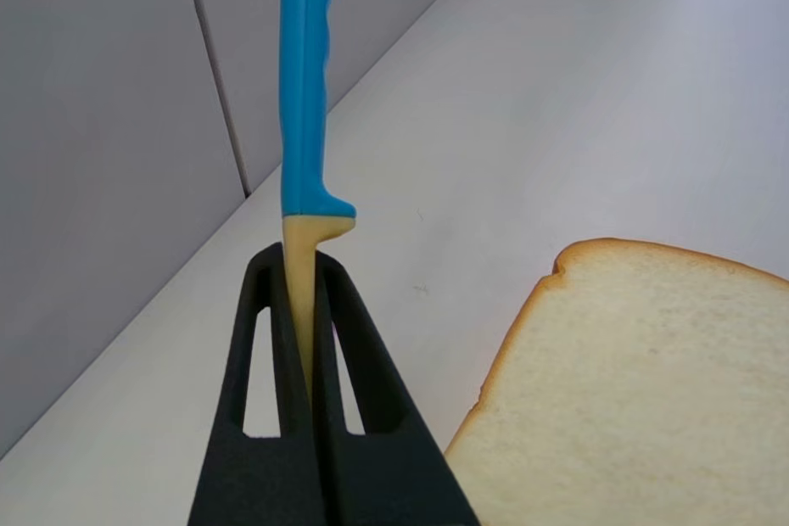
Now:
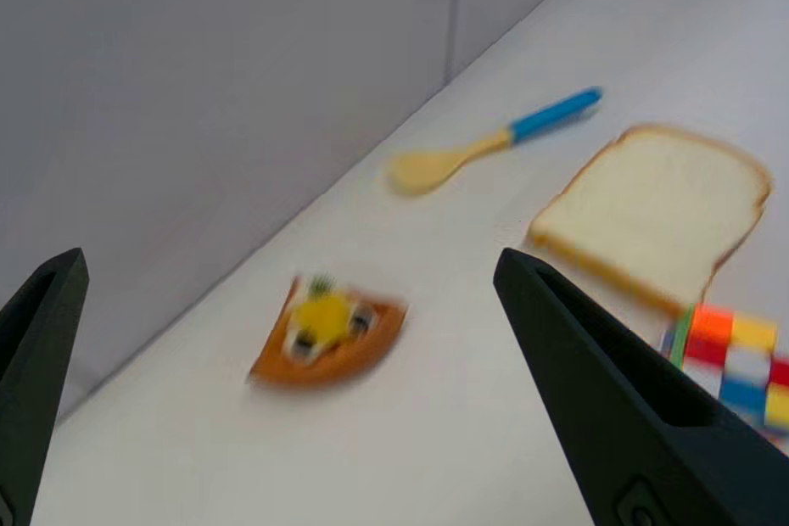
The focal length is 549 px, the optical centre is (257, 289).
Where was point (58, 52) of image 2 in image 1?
out of view
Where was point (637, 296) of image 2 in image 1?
out of view
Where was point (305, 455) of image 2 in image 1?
out of view
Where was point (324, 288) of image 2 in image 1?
out of view
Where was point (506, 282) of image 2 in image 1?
on the gripper
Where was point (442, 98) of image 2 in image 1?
[245, 220]
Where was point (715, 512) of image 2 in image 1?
on the gripper
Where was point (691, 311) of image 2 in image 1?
out of view
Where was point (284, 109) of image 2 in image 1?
out of view
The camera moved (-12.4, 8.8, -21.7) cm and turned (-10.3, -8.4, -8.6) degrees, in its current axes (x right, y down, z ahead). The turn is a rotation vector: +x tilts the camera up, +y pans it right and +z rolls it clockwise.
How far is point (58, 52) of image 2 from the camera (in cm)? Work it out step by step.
In image 1: out of view, so can't triangulate
Depth ≈ 27.2 cm
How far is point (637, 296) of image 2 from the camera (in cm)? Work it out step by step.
In image 1: out of view, so can't triangulate
Depth ≈ 36.0 cm
